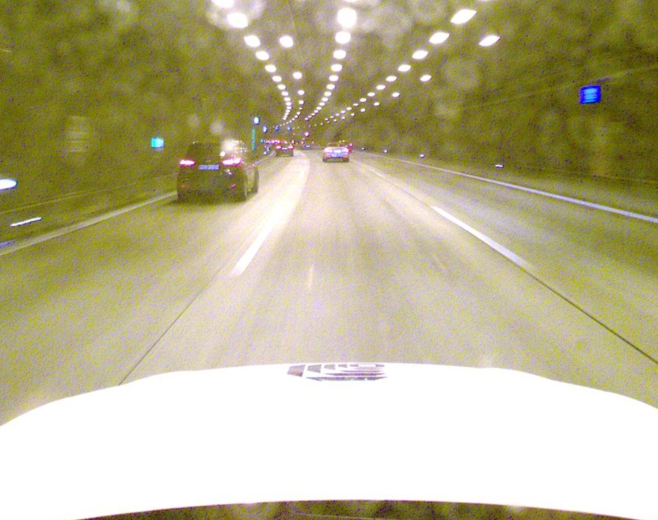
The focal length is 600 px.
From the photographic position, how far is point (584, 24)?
653 inches

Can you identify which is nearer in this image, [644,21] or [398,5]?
[398,5]

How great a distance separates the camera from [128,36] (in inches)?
667

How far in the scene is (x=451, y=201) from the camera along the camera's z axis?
1466cm

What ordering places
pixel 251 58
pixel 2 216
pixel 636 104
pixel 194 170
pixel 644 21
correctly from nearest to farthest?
pixel 2 216 → pixel 194 170 → pixel 644 21 → pixel 636 104 → pixel 251 58

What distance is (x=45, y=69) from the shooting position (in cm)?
1267

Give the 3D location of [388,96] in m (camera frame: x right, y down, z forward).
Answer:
(4.67, -12.69, 45.84)

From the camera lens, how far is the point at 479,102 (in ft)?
116

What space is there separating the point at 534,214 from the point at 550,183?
320 inches

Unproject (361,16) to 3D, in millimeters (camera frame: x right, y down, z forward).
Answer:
(918, -6824, 16120)

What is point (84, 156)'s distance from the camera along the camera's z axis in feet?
49.8

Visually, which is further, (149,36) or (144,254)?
(149,36)

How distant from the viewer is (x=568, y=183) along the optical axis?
19190 mm

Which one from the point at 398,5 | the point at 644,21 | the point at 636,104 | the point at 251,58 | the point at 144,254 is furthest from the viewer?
the point at 251,58

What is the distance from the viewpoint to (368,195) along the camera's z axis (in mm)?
16502

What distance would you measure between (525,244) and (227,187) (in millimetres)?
7456

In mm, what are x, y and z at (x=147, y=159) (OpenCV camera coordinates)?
(-6406, -3523, 20783)

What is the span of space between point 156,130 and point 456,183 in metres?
11.0

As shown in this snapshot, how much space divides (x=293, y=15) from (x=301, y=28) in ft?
6.55

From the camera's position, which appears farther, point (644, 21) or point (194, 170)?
point (644, 21)

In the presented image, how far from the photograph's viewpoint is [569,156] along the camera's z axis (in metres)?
23.8

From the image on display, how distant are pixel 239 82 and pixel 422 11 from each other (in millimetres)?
22363

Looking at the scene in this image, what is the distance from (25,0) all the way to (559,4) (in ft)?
40.8
